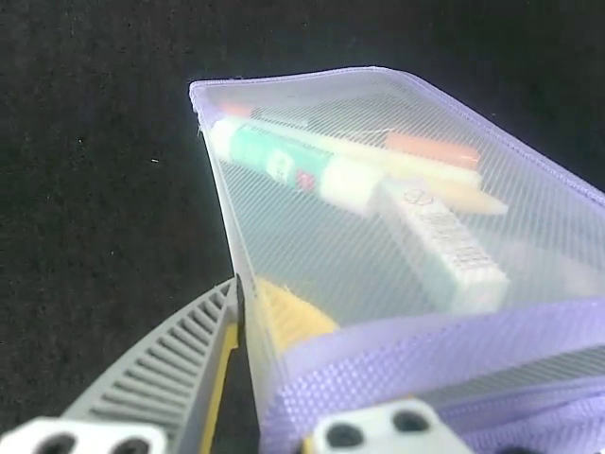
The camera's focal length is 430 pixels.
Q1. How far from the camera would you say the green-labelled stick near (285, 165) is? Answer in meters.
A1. The depth is 0.224 meters.

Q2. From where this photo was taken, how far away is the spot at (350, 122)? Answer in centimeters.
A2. It's 25.4 centimeters away.

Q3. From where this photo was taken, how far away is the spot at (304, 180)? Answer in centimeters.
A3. The spot at (304, 180) sits about 22.0 centimeters away.

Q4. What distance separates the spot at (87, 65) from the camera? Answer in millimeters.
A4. I'd estimate 257 millimeters.

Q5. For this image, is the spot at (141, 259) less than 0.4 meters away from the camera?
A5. Yes.

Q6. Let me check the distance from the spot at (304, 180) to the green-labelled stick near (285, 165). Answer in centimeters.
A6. approx 1.4 centimeters

